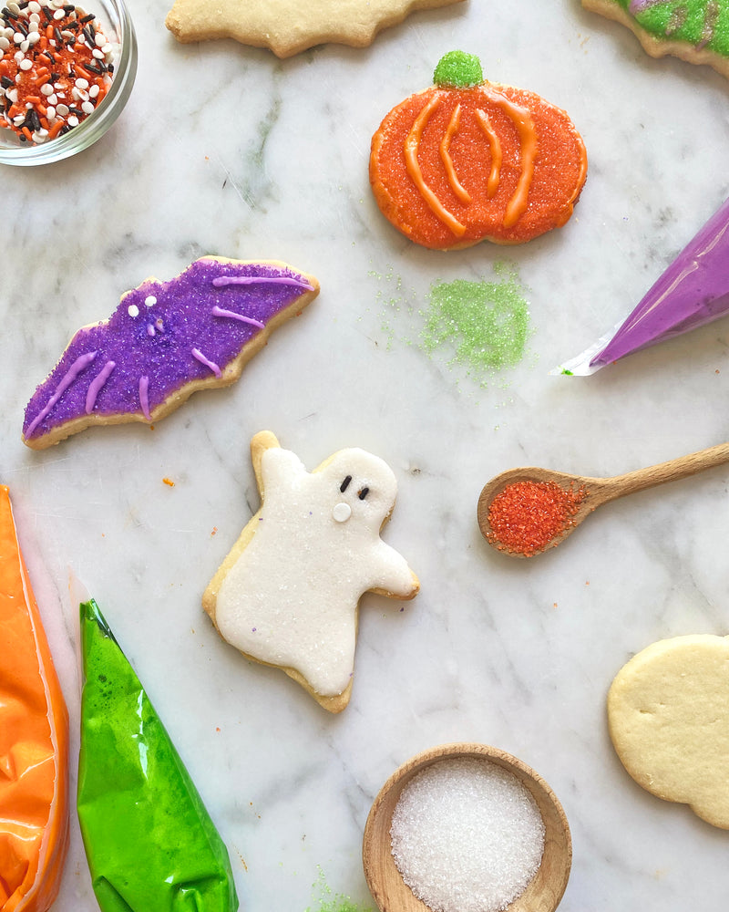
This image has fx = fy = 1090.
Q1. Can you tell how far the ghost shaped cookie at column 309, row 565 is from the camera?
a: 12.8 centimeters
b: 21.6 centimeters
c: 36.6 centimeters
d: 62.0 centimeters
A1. c

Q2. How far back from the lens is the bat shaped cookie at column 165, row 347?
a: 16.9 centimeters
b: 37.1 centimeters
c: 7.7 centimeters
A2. b

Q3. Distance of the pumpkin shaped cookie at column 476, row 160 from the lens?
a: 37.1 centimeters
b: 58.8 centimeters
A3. a

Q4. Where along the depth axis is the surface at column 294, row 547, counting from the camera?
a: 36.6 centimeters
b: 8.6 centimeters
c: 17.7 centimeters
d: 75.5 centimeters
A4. a

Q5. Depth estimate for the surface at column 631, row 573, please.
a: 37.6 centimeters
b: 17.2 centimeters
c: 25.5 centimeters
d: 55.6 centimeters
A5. a

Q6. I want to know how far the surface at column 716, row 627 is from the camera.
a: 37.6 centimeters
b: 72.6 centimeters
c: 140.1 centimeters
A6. a

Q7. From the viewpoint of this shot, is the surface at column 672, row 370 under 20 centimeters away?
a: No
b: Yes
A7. a

